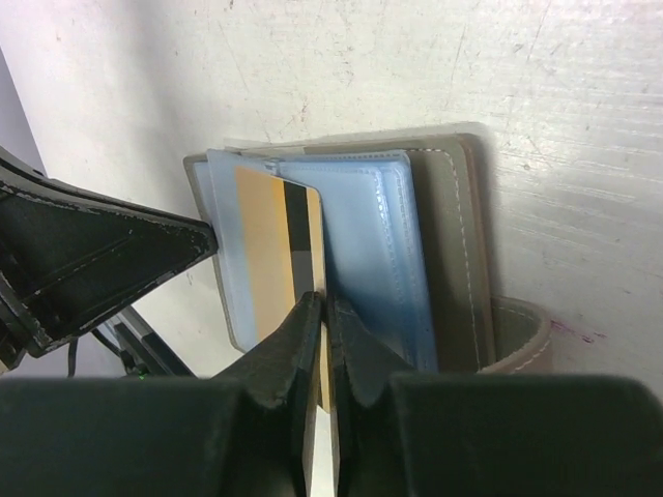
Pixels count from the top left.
Question: Tell me how far into the scene pixel (373,314) sits, measured from the camera. Tell me briefly.
Answer: I'd say 12.9 centimetres.

Question: Give me the difference in range between pixel (424,266) and pixel (376,374), the first being farther. Tell me briefly.
Answer: It's 3.2 centimetres deeper.

Question: pixel (359,83) or pixel (592,19) nearer to camera
Tell me briefly.
Answer: Pixel (592,19) is closer to the camera.

Question: What's the distance to pixel (262,348) from the camera position? Tell me briefly.
Answer: About 9.5 centimetres.

Question: What's the range from the camera to pixel (290,324)? Tell me briefly.
Answer: I'd estimate 11.2 centimetres.

Question: Compute the norm of the vector from pixel (262,348) to pixel (592,19). Tell me briefly.
Answer: Best guess: 8.8 centimetres.

